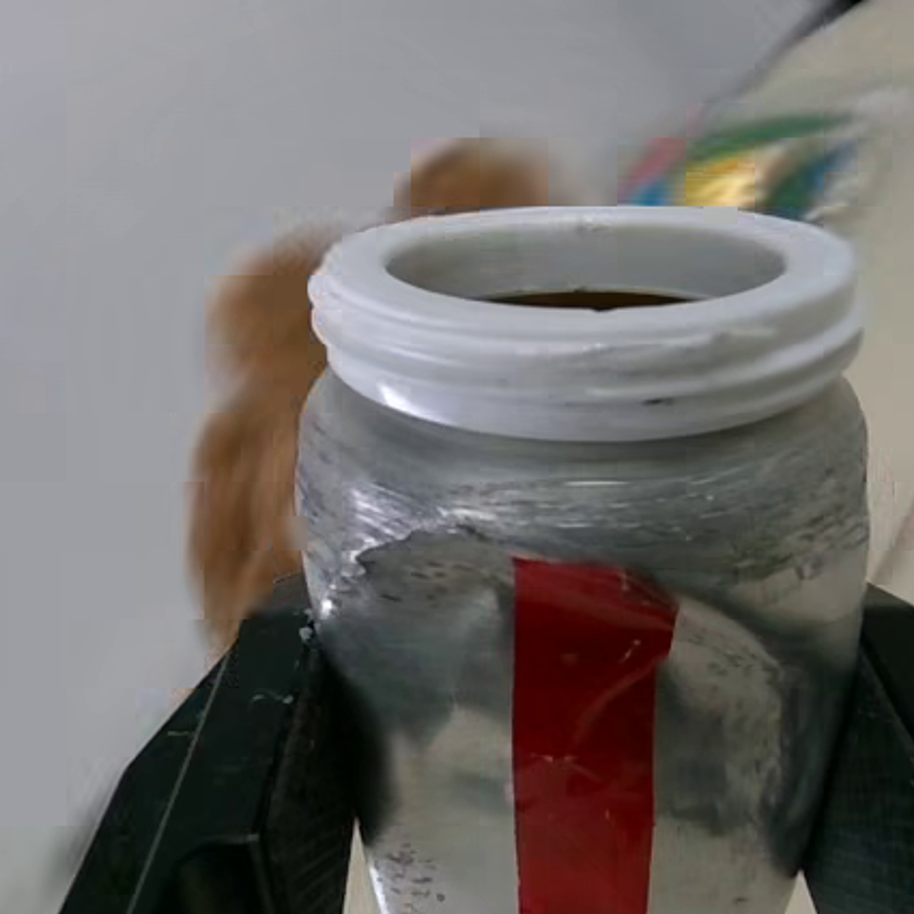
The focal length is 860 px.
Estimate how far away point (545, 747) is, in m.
0.064
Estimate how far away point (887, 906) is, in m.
0.067
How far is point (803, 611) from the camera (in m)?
0.063
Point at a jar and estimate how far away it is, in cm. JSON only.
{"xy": [583, 646], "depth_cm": 6.0}
